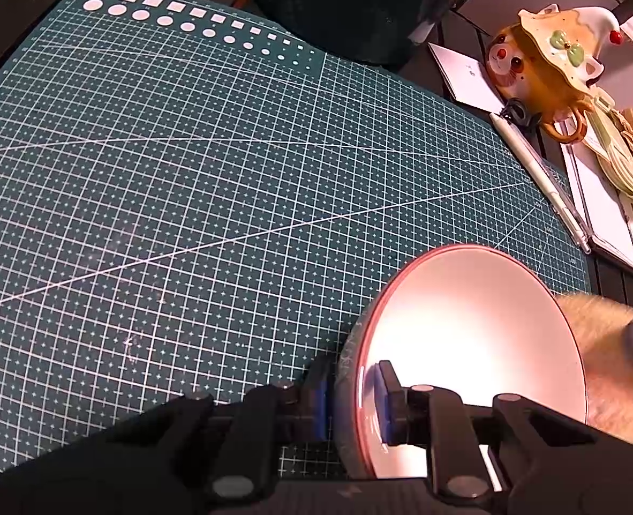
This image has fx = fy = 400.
The distance from the camera to the spot at pixel <604, 189> is 0.37 m.
The 3D distance between the spot at pixel <551, 20> and the spot at pixel <255, 134> comes to 0.30 m.
Looking through the camera, the spot at pixel <551, 20> is about 0.27 m away.
The real-world distance between the spot at pixel <604, 189> and the spot at pixel <112, 116> is approximately 0.47 m.
Comparing the spot at pixel <416, 230> and the spot at pixel <221, 148>, the more distant object is the spot at pixel <416, 230>.
Of the spot at pixel <255, 134> and the spot at pixel <548, 330>, nearest the camera position is the spot at pixel <548, 330>.
The vector from the spot at pixel <416, 230> to the spot at pixel <548, 330> has a length of 0.09 m.
